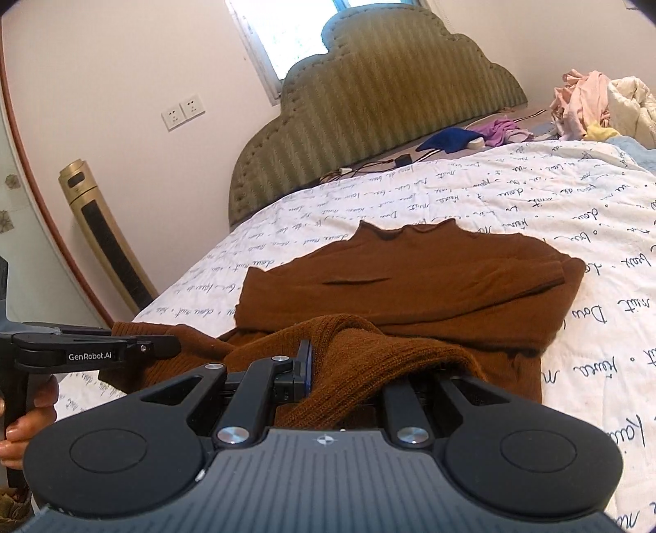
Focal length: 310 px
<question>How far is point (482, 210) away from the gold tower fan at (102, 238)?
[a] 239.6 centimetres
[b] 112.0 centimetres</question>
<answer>[b] 112.0 centimetres</answer>
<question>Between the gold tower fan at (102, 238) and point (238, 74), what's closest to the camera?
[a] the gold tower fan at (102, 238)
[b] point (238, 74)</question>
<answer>[a] the gold tower fan at (102, 238)</answer>
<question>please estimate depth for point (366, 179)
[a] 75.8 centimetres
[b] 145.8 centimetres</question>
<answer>[a] 75.8 centimetres</answer>
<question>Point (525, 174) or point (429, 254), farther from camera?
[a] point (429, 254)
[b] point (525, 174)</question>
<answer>[b] point (525, 174)</answer>
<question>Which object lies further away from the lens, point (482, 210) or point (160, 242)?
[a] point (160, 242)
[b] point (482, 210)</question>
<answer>[a] point (160, 242)</answer>
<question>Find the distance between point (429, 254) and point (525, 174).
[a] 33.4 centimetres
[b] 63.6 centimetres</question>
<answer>[a] 33.4 centimetres</answer>
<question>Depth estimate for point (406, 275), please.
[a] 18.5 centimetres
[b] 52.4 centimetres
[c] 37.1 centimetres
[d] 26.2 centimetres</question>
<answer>[c] 37.1 centimetres</answer>
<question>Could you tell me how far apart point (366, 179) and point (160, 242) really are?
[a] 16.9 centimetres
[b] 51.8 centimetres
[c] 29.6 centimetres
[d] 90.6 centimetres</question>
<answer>[d] 90.6 centimetres</answer>
